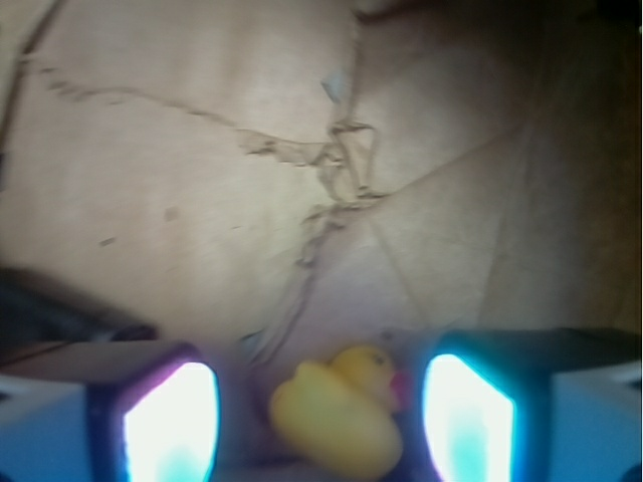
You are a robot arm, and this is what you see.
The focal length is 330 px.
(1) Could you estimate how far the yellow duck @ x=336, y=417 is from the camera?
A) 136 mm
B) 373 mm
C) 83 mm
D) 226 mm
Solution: C
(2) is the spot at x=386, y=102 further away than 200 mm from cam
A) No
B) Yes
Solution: A
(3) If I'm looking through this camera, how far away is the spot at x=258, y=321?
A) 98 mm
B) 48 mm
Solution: A
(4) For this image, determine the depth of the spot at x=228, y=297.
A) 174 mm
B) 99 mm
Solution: B
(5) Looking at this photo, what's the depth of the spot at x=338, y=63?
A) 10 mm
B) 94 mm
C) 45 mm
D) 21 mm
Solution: B
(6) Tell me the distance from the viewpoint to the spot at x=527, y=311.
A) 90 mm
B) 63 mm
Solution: A
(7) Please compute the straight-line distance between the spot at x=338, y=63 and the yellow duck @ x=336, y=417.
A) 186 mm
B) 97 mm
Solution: B
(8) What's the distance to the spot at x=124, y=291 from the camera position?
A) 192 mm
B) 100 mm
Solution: B
